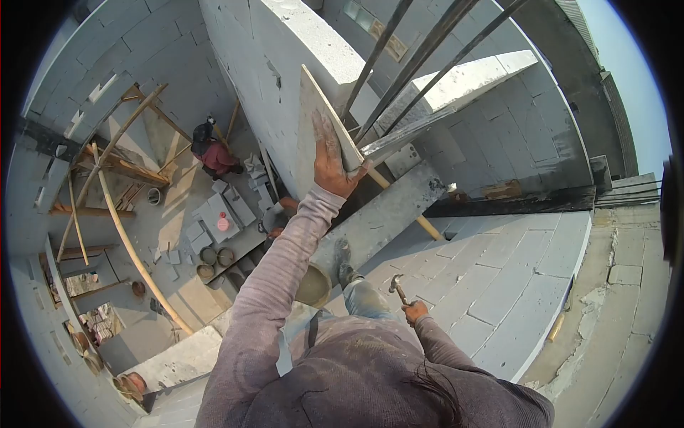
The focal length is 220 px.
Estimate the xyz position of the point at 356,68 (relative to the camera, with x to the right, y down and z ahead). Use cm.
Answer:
(2.1, -24.0, 31.1)

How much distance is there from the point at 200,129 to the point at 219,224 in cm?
110.3

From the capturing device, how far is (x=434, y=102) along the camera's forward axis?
35.2 centimetres

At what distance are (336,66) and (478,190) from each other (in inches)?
72.78

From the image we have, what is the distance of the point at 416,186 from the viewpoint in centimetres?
155.9

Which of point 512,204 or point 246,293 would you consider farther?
point 512,204

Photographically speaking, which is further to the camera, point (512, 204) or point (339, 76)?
point (512, 204)

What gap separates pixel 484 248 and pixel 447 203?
92.6 centimetres

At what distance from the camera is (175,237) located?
2716mm

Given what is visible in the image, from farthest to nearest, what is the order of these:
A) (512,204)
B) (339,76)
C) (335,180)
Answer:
(512,204), (335,180), (339,76)

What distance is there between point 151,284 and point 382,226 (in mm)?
1809

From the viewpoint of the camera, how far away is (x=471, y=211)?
1655 millimetres

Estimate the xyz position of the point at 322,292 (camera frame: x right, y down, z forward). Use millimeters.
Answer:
(-131, 495, 1270)

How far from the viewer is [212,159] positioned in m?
1.938

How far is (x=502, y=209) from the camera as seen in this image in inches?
51.66

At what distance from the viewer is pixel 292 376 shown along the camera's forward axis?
0.240 metres

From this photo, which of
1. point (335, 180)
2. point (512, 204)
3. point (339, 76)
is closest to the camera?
point (339, 76)

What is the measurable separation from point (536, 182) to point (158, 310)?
5.433m

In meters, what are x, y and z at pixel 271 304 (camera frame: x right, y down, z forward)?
(-0.124, 0.160, 0.340)

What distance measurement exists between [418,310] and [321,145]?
0.574m

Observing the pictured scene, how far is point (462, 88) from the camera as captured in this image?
0.374m

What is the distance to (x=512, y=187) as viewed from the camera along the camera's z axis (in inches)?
51.48
